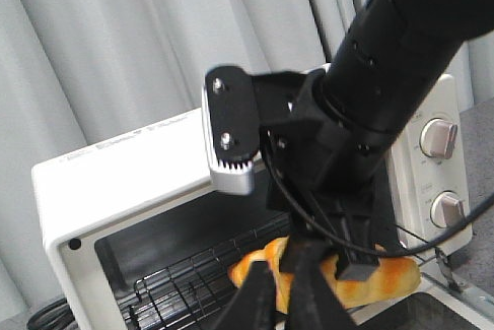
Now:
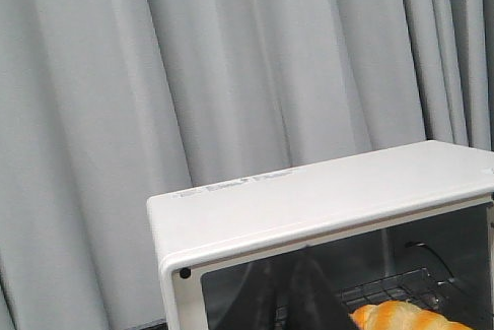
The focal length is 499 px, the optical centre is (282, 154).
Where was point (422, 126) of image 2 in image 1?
[320, 50]
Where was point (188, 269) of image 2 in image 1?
[77, 239]
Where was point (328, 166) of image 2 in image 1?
hidden
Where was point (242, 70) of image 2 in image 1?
[121, 12]
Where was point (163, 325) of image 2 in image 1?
hidden
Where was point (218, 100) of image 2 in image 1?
[99, 48]
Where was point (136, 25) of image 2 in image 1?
out of view
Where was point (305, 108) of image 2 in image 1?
[198, 45]
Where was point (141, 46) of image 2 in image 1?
out of view
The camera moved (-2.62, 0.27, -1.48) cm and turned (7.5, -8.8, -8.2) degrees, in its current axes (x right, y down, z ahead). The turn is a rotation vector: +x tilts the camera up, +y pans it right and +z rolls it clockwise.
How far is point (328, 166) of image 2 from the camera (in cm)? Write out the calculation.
Same point in image 1: hidden, so can't triangulate
Estimated depth ~ 55.9 cm
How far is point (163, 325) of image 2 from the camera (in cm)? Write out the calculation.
Same point in image 1: hidden, so can't triangulate
Estimated depth ~ 63.4 cm
